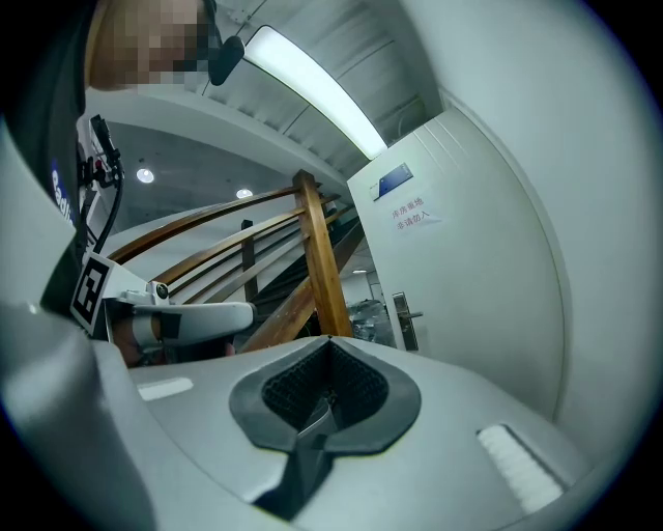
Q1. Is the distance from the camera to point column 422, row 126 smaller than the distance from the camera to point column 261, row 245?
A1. yes

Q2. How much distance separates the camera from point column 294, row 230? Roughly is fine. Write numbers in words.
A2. ten feet

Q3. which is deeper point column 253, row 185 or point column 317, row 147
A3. point column 253, row 185

